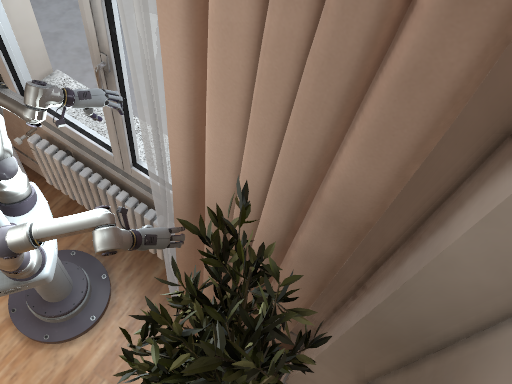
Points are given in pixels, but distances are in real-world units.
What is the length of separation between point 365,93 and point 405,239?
0.682 metres

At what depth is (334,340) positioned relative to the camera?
151.0 centimetres

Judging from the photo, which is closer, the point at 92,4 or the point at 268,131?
the point at 268,131

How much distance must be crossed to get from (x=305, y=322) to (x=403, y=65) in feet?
1.631

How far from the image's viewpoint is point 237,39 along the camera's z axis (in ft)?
2.643

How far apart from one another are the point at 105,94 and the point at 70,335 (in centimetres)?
149.7

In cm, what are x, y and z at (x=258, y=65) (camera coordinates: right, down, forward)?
(0.5, -24.7, 83.4)

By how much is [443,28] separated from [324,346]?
52.99 inches

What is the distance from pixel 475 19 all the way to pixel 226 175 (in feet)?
2.393

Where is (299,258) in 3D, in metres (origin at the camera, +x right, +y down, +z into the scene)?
(0.127, 0.194, 1.247)

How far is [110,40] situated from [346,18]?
1.049m

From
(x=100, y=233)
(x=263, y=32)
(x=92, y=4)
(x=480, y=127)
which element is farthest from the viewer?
(x=92, y=4)

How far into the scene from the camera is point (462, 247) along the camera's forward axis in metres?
0.836

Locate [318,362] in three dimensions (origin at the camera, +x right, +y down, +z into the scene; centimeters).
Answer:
(25.6, 69.9, 174.9)

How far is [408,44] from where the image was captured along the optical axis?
633mm

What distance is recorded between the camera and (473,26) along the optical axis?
56.5cm

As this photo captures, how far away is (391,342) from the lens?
1.278 m

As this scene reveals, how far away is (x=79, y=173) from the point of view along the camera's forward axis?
219.3 cm

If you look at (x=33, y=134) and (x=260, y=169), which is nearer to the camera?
(x=260, y=169)

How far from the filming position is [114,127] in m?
1.830

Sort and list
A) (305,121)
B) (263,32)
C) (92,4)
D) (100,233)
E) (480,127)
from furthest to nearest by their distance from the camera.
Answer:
1. (92,4)
2. (100,233)
3. (480,127)
4. (305,121)
5. (263,32)

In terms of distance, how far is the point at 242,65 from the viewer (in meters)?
0.846

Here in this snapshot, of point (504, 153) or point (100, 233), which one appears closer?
point (504, 153)
